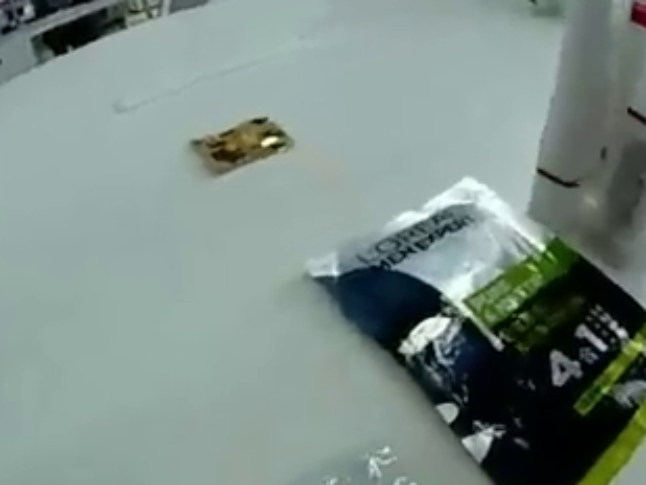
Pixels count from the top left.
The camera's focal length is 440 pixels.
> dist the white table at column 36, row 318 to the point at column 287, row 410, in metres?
Roughly 0.152m.
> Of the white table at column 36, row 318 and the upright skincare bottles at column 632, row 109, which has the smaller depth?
The upright skincare bottles.
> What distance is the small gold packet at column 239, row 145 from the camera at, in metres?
Roughly 0.310m.
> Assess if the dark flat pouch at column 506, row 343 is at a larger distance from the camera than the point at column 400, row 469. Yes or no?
Yes.
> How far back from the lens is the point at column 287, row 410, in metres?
Roughly 0.154m.
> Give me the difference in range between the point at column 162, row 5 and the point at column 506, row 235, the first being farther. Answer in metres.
Roughly 1.258m.
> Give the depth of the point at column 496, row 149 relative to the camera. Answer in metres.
Roughly 0.286m.
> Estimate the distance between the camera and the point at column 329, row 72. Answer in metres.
Roughly 0.416m.
